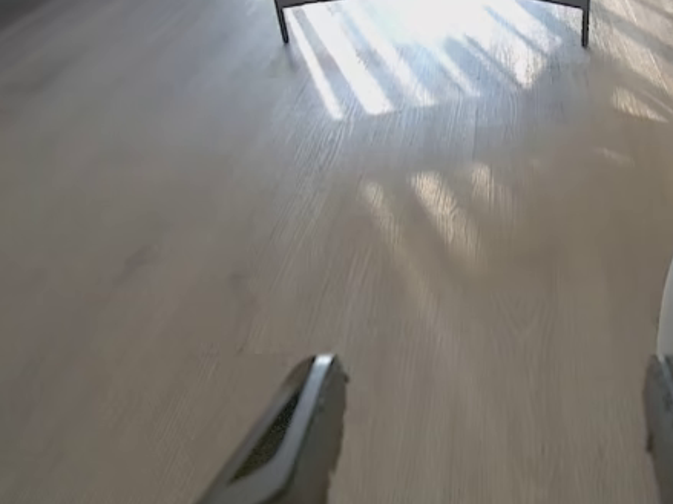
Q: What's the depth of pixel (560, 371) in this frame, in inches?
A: Approximately 30.3 inches.
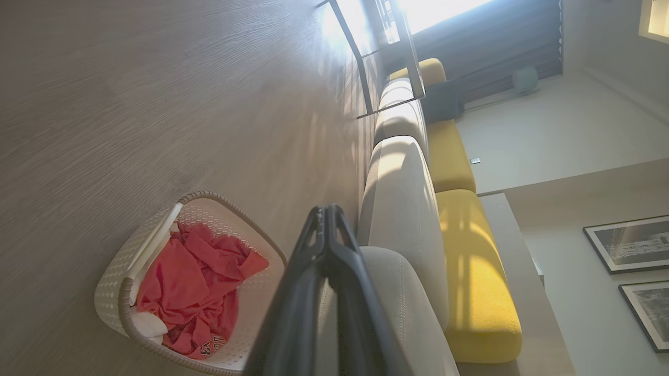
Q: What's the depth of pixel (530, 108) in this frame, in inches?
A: Approximately 120.3 inches.
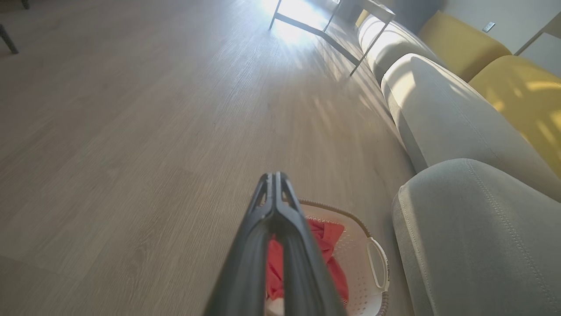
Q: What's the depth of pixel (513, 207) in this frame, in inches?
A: Approximately 18.5 inches.
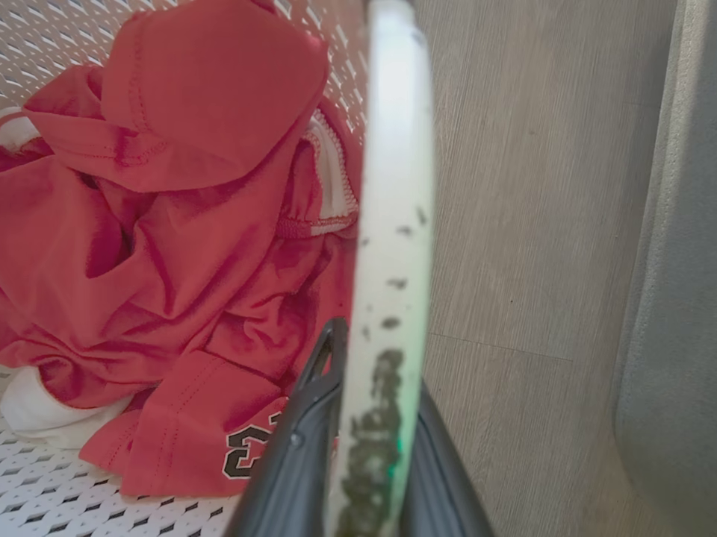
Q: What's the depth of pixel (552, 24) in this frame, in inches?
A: Approximately 18.2 inches.
